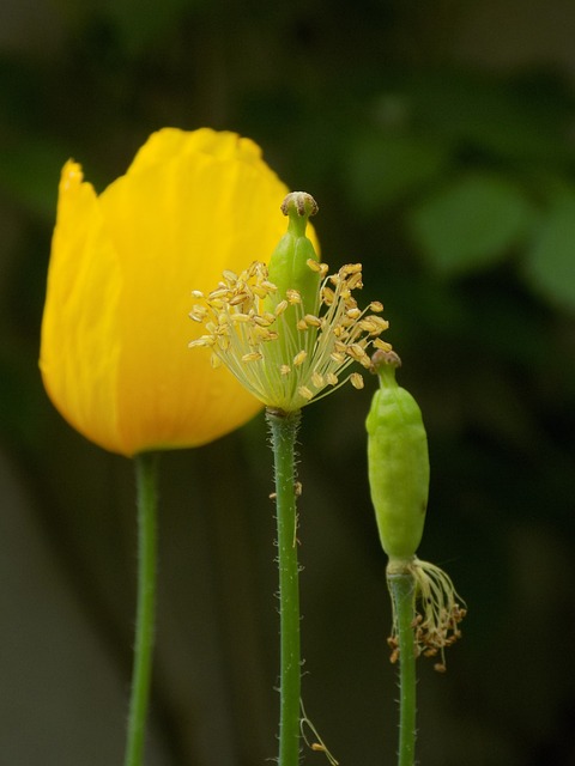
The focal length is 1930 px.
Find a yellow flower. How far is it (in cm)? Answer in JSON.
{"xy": [150, 289], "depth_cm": 26.6}
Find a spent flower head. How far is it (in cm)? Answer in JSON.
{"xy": [290, 321], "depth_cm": 23.7}
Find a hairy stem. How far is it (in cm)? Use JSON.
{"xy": [144, 606], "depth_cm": 26.3}
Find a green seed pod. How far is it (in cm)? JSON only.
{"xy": [397, 461], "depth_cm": 23.6}
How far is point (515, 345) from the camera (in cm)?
65.9
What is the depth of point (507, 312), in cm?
67.3
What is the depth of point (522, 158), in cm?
53.8
